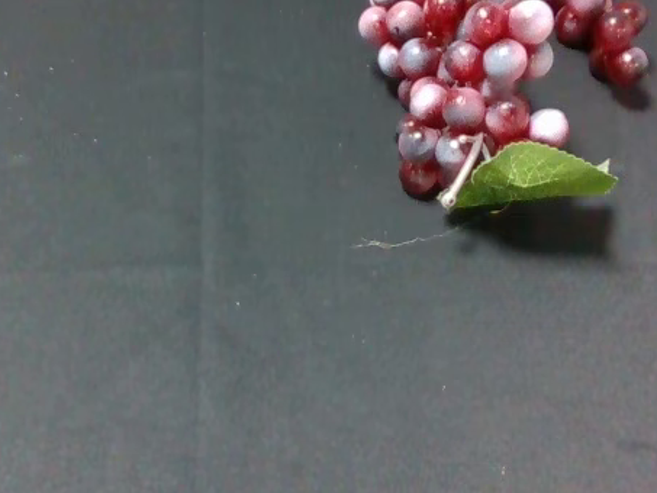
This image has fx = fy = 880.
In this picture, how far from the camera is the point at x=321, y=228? 417 millimetres.
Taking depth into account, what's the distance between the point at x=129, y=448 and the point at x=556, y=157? 212 millimetres.
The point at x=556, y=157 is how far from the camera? 370 millimetres.
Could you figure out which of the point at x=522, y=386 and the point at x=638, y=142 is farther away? The point at x=638, y=142.
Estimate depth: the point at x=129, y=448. 359 millimetres.
